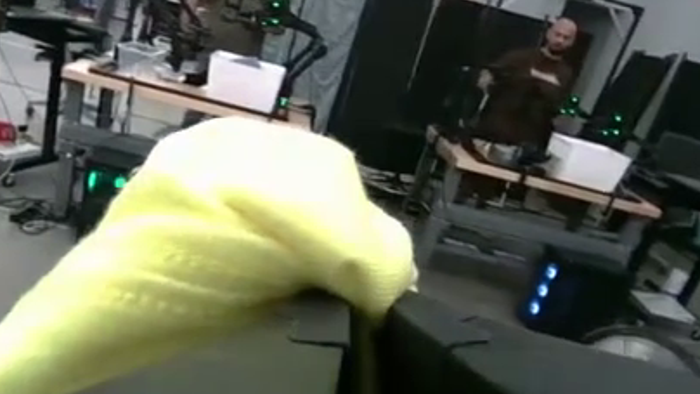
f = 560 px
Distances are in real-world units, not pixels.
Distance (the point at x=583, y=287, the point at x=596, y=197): 1.8 ft
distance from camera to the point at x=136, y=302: 0.3 ft
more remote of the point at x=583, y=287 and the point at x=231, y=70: the point at x=583, y=287
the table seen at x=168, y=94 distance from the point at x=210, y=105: 0.7 ft
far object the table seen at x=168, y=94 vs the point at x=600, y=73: the point at x=600, y=73
